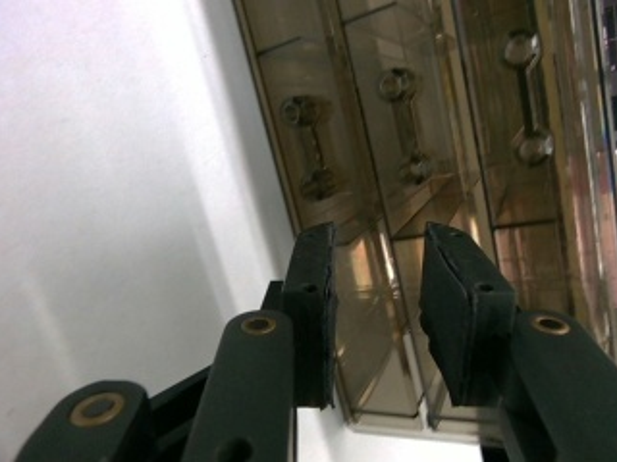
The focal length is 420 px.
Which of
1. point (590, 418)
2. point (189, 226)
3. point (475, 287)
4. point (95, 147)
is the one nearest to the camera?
point (590, 418)

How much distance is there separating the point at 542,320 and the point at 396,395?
0.103 metres

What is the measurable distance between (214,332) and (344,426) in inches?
3.38

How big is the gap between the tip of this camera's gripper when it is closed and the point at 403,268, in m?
0.032

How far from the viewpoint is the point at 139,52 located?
11.1cm

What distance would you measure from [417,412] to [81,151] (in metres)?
0.137

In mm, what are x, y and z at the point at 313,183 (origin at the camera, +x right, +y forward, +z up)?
(2, 140, 16)

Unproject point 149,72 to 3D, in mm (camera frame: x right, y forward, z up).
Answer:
(-41, 113, 42)

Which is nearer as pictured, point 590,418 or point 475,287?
point 590,418

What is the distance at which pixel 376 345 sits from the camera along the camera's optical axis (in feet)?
0.505

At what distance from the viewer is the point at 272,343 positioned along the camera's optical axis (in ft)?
0.218

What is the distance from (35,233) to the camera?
8.6 centimetres

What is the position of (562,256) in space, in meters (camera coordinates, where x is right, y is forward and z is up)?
(0.073, 0.115, -0.008)

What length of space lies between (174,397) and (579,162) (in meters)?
0.110

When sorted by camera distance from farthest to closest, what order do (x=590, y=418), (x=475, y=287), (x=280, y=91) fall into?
(x=280, y=91), (x=475, y=287), (x=590, y=418)

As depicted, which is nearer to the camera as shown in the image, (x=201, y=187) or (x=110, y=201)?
(x=110, y=201)

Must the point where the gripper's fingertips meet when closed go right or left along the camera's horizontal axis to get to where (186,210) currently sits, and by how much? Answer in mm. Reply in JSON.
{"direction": "left", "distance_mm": 52}

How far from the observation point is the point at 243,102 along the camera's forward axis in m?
0.144

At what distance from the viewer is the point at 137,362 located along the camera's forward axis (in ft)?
0.330

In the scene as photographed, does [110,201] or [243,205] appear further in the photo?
[243,205]

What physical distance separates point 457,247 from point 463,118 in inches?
2.03

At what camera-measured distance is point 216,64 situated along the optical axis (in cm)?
13.5

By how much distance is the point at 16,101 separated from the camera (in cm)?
8.6

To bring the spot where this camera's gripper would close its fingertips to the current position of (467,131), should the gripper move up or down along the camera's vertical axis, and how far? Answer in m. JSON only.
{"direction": "up", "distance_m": 0.035}

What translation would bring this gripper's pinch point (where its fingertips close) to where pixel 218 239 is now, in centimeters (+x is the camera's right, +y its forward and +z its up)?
(-4.5, 1.6, 0.4)

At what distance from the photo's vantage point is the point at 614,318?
9.4 centimetres
